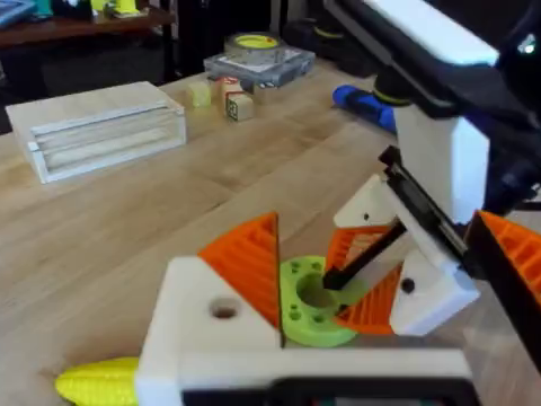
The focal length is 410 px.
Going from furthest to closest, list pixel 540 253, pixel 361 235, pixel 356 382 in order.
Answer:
pixel 361 235, pixel 540 253, pixel 356 382

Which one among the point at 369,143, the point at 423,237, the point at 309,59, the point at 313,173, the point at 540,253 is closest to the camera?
the point at 540,253

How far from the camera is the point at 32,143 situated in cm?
44.8

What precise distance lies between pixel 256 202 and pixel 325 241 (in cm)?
9.6

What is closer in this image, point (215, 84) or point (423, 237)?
point (423, 237)

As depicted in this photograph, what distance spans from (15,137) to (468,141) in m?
0.572

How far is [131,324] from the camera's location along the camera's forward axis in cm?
33.1

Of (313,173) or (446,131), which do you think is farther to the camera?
(313,173)

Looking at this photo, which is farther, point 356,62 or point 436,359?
point 356,62

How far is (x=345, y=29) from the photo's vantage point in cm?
18.1

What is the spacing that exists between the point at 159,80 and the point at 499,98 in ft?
9.978

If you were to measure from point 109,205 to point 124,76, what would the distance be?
2.787 meters

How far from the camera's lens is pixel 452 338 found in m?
0.338

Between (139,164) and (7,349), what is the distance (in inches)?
10.44

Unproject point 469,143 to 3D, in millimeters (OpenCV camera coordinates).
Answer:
(88, -26, 179)

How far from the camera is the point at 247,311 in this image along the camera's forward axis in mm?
110

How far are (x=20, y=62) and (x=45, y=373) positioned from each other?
1.344m

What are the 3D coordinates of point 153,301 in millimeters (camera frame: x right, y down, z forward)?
(-99, 84, 351)

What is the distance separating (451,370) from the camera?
0.088 metres

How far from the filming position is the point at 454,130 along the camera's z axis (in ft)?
0.552

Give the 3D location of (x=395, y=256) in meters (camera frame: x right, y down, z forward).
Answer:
(0.127, 0.054, 0.413)

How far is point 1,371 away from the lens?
294 mm

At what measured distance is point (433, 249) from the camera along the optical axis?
0.248m
